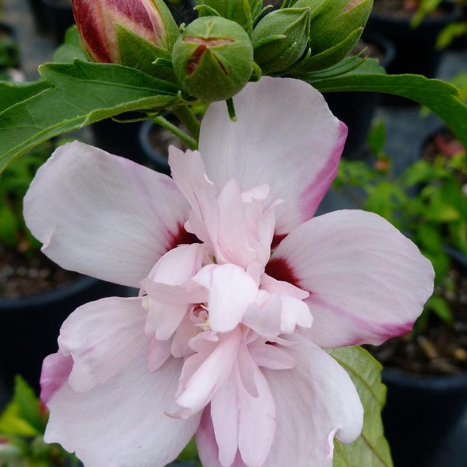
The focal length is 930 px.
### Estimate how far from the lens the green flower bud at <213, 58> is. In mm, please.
About 198 mm

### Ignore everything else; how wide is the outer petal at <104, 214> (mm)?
About 28 mm

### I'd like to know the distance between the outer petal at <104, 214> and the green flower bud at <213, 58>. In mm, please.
About 45 mm

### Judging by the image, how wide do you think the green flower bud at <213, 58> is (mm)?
About 17 mm

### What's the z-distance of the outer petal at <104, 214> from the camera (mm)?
About 214 mm

